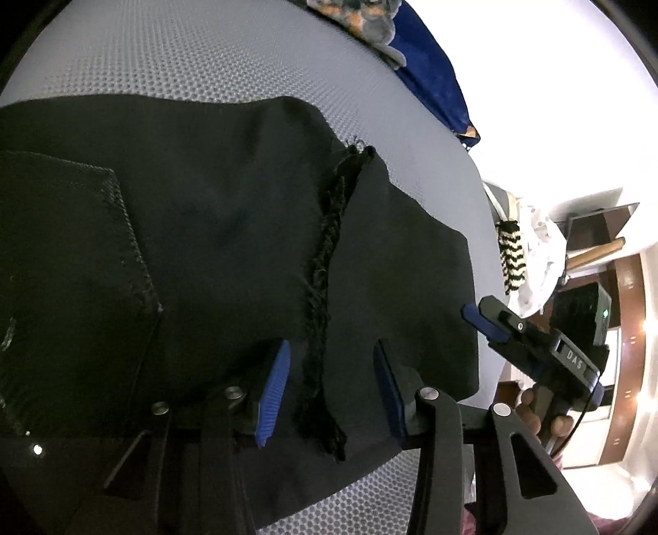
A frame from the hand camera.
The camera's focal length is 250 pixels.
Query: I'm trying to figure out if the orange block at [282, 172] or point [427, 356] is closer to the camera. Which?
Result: Orange block not found.
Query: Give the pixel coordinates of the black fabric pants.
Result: [205, 255]
